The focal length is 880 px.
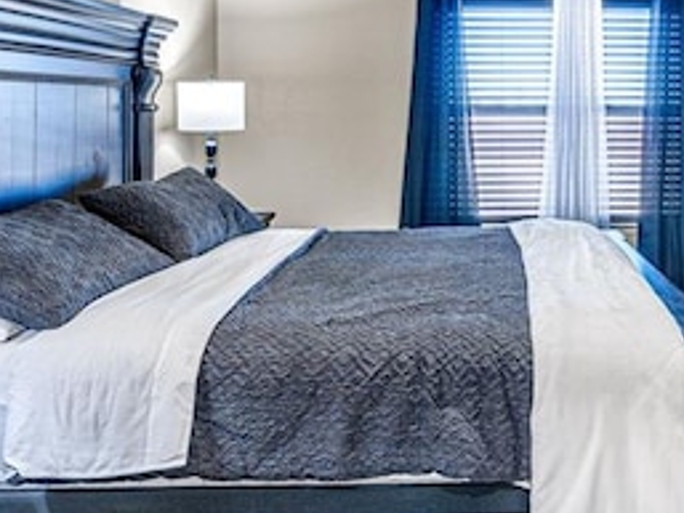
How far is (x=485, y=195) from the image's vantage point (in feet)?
16.8

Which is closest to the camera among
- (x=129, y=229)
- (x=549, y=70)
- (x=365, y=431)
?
(x=365, y=431)

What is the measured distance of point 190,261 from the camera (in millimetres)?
3165

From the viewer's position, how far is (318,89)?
524cm

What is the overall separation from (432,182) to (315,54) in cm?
102

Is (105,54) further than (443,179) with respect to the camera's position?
No

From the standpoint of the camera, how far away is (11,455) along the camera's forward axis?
2232 millimetres

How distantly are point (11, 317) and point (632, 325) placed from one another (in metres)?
1.46

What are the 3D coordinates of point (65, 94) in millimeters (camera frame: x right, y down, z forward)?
(-961, -600, 3419)

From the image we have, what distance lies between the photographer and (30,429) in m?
2.22

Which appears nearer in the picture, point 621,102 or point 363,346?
point 363,346

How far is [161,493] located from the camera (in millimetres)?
2230

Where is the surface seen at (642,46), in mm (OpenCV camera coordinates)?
(1756, -1229, 4873)

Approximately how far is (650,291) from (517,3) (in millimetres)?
2943

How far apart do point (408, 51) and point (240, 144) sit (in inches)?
43.9

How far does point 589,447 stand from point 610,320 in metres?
0.33

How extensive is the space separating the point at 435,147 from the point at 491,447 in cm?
322

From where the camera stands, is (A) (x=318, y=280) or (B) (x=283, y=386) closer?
(B) (x=283, y=386)

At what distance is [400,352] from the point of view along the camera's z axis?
208 centimetres

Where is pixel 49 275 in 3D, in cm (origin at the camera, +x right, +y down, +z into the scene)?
(-71, 3, 249)

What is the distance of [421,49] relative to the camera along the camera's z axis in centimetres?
499

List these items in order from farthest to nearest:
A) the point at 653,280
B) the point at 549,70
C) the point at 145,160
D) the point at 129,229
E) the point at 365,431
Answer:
the point at 549,70 → the point at 145,160 → the point at 129,229 → the point at 653,280 → the point at 365,431

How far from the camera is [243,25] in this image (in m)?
5.23
